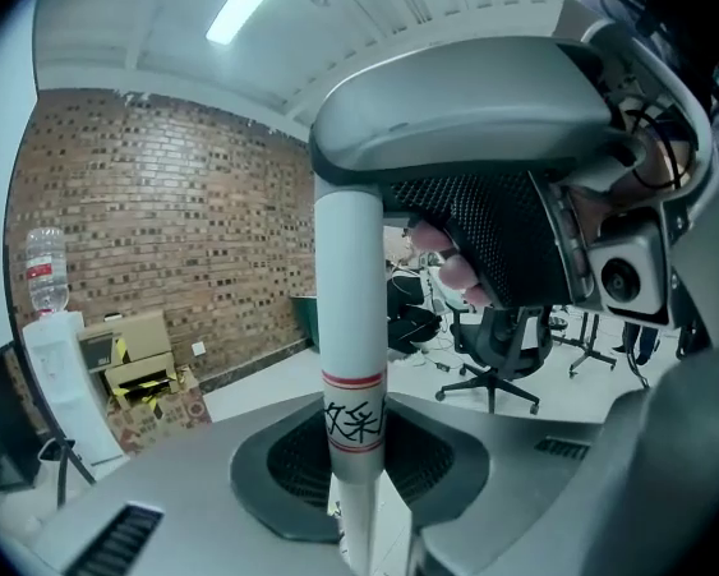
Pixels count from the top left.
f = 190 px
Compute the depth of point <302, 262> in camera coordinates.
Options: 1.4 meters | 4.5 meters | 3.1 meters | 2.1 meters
2.1 meters

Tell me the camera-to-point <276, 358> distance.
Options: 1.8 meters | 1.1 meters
1.8 meters

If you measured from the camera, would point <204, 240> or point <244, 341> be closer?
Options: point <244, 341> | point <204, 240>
point <204, 240>

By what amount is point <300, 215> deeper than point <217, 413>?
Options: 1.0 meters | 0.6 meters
1.0 meters

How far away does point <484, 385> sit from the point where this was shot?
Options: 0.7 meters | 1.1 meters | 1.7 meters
1.1 meters

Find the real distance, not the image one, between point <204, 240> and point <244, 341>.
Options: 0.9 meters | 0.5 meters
0.9 meters

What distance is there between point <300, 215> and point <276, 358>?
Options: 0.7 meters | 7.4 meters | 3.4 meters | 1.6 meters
1.6 meters

